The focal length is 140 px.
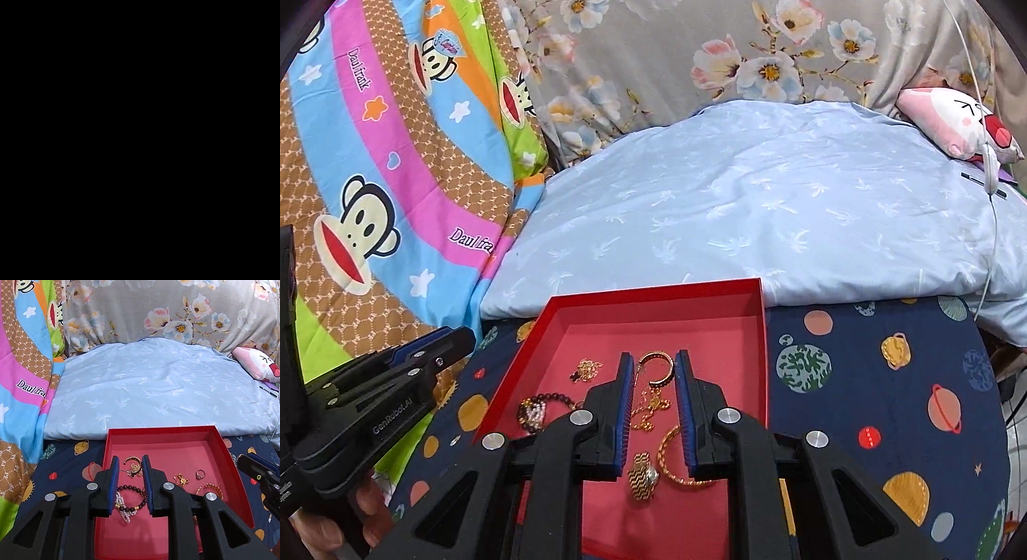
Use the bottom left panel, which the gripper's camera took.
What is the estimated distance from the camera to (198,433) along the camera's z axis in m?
0.306

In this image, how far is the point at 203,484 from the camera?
0.772 feet

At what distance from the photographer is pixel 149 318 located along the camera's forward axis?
766mm

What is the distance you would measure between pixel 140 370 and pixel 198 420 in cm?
34.1

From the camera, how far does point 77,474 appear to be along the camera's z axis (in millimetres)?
250

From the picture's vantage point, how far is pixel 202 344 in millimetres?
888

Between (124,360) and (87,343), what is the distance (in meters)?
0.447

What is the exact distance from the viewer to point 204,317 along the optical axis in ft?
2.337

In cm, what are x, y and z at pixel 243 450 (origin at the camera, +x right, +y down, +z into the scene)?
(28.1, 7.8, 29.8)

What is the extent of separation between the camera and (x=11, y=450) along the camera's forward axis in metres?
0.221

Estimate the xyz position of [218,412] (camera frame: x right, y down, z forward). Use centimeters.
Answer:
(22.7, -2.3, 36.2)

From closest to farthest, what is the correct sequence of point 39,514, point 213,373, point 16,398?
point 39,514 < point 16,398 < point 213,373

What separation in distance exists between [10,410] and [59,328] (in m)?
0.615

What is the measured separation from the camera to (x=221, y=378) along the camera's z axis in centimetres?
57.3

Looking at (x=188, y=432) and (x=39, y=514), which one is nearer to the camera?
(x=39, y=514)

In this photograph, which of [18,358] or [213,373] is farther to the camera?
[213,373]

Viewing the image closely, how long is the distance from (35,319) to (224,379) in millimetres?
910

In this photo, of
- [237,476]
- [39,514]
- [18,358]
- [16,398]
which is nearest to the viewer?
[39,514]

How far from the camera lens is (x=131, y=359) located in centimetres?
68.3

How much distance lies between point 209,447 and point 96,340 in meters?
0.975

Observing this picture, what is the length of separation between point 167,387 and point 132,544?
0.434 metres

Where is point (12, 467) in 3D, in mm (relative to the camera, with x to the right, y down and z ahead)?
(-275, 102, 198)

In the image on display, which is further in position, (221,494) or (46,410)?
(46,410)
